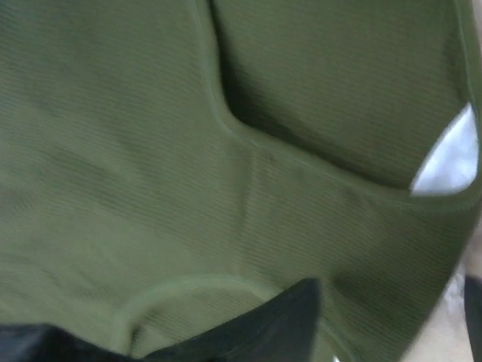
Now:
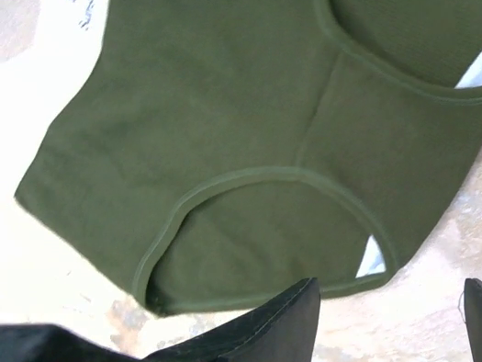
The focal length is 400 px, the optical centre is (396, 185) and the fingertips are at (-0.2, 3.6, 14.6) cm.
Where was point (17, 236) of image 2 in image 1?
out of view
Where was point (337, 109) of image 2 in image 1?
[269, 208]
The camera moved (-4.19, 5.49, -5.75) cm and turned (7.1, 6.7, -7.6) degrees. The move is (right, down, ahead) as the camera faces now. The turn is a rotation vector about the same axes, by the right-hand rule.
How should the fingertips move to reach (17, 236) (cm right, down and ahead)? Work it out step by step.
Match in image 1: out of view, so can't triangulate
Depth ≈ 24.6 cm
Right of the camera ≈ -23.6 cm
Down from the camera ≈ 3.2 cm
Offset = (right, down, depth) − fingertips = (-23.6, 3.2, 24.6) − (-0.2, 3.6, 14.6) = (-23.4, -0.4, 10.0) cm
If I closed now, would that point be between the fingertips? no
